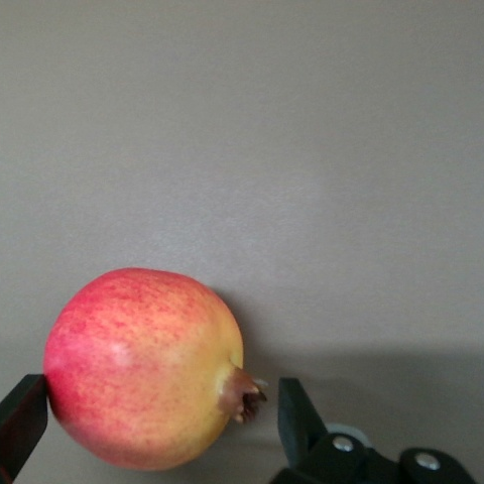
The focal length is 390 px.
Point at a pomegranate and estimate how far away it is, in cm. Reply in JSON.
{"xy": [148, 382], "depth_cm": 12.8}
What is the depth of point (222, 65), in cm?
21.1
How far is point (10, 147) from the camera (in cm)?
23.9
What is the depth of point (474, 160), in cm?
17.4
